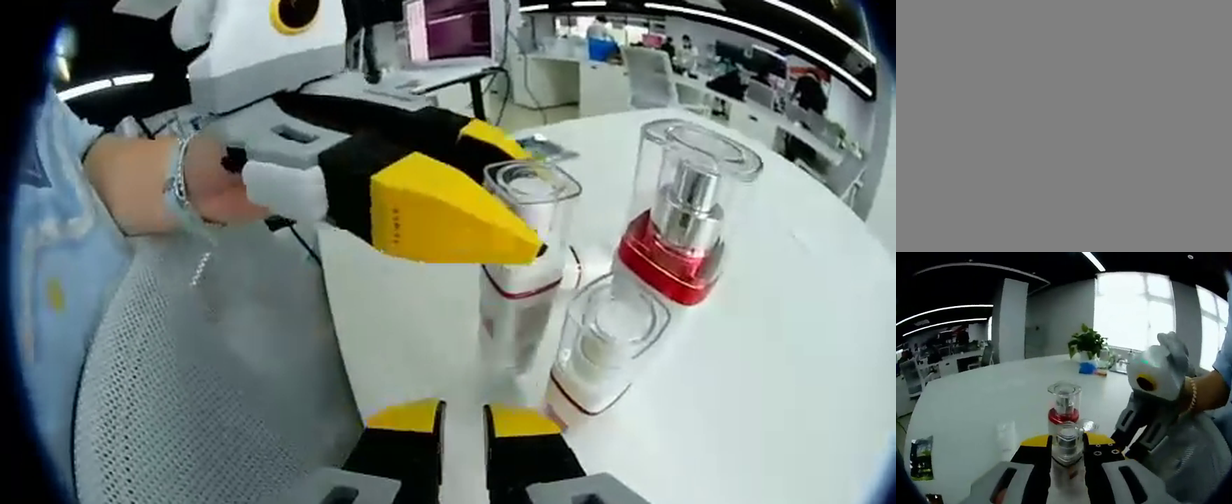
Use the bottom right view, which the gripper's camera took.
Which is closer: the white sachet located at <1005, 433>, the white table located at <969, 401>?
the white sachet

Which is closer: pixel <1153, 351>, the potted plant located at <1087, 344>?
pixel <1153, 351>

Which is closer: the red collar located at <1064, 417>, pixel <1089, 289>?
the red collar located at <1064, 417>

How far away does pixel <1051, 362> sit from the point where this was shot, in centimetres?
114 cm

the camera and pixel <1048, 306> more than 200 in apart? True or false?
false

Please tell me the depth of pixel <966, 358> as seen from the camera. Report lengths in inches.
67 in

